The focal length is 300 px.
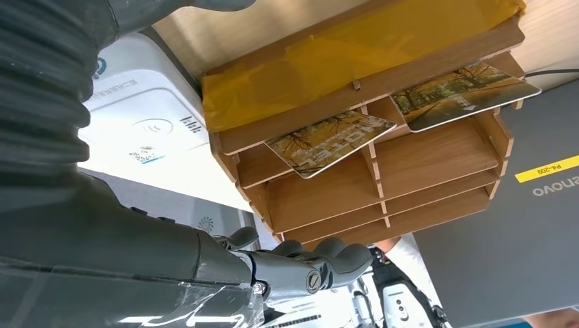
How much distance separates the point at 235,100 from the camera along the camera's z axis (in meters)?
0.197

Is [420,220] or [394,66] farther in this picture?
[420,220]

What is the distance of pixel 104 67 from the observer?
15.2 cm

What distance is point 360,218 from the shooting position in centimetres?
26.9

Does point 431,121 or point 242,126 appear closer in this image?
point 431,121

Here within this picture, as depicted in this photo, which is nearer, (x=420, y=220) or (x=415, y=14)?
(x=415, y=14)

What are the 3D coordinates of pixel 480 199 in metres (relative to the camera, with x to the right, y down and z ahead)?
(0.181, 0.030, 0.275)

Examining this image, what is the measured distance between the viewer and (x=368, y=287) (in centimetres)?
226.2

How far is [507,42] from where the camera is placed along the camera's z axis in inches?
6.52

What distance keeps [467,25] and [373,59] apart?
5.8 cm

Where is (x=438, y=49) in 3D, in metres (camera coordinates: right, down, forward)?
(0.090, -0.071, 0.175)

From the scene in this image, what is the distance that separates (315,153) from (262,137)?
0.049 metres

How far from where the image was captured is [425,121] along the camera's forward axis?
0.136 m

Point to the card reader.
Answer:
(147, 123)

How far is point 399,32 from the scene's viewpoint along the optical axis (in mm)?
183

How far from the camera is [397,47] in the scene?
0.593 ft

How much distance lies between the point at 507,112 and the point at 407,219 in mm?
275

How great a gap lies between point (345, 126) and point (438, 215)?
17.5 centimetres
